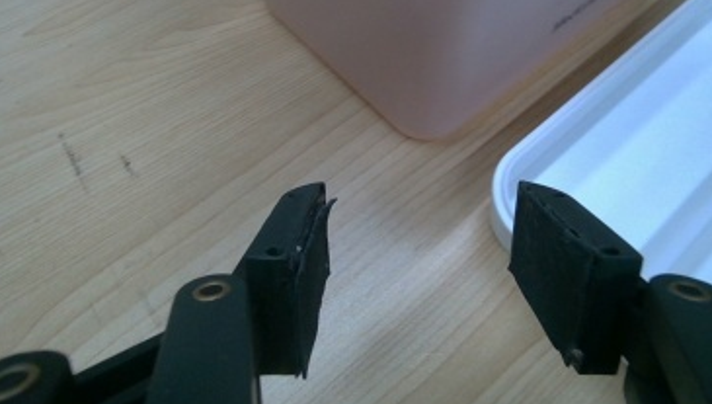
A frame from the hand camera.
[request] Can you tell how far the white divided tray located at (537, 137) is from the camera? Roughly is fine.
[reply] 17 cm from the camera.
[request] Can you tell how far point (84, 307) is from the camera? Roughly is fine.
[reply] 18 cm from the camera.
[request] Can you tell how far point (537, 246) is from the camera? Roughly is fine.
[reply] 9 cm from the camera.
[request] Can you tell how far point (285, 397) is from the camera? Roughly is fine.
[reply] 17 cm from the camera.
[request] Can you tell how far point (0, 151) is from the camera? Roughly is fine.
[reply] 22 cm from the camera.
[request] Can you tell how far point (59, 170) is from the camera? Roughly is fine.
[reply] 21 cm from the camera.
